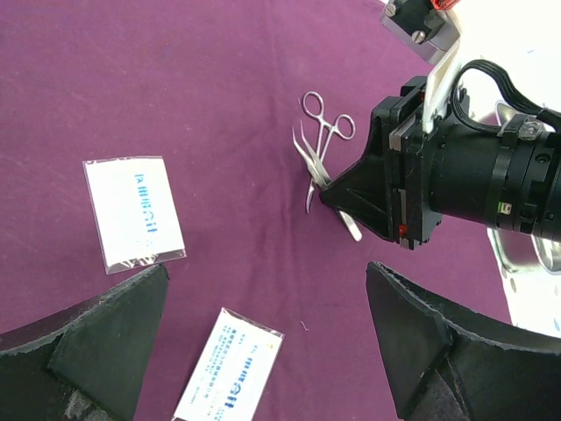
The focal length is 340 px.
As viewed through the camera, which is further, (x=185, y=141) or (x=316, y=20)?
(x=316, y=20)

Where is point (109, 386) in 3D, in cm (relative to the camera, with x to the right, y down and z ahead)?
(-5.0, 4.9, 9.6)

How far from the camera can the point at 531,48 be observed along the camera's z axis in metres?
0.697

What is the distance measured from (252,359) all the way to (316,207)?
0.434 ft

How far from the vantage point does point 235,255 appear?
0.800ft

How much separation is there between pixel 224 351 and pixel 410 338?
0.147 metres

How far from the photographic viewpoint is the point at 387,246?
32.8 centimetres

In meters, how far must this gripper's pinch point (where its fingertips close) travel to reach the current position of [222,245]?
0.100

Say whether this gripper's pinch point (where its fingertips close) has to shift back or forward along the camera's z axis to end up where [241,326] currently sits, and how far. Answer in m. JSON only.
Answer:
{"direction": "forward", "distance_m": 0.074}

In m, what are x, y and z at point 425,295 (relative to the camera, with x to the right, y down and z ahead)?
(0.043, 0.025, 0.105)

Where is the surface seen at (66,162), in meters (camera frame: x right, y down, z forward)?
(-0.132, -0.030, 0.204)

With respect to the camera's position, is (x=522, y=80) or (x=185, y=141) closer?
(x=185, y=141)

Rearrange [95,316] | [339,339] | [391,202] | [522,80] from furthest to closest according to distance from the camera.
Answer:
[522,80]
[339,339]
[391,202]
[95,316]

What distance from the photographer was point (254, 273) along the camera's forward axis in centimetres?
24.8

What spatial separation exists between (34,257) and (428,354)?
7.80 inches

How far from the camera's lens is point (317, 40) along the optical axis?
1.169 ft

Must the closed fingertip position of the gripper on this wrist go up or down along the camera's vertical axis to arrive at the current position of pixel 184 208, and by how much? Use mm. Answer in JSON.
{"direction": "up", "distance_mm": 28}

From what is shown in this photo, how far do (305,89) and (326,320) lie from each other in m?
0.212

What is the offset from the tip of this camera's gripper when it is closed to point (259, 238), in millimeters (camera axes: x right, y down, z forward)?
(-12, -6, 109)

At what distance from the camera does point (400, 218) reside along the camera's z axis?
0.751 feet

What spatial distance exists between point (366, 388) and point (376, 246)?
12.0 centimetres

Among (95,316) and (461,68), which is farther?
(461,68)

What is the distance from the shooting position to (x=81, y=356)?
8.3cm

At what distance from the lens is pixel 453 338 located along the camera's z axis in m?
0.076

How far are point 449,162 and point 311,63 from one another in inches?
8.06

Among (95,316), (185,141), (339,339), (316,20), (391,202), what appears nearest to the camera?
(95,316)

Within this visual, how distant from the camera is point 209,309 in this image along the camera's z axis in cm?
22.4
